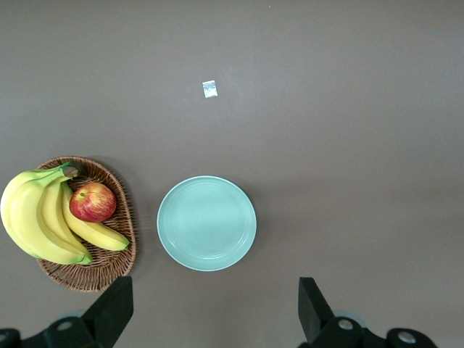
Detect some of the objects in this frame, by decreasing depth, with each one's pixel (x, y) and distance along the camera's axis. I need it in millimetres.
1. brown wicker basket: [106, 266], 589 mm
2. turquoise plate: [205, 223], 582 mm
3. red apple: [93, 202], 500 mm
4. yellow banana bunch: [35, 214], 471 mm

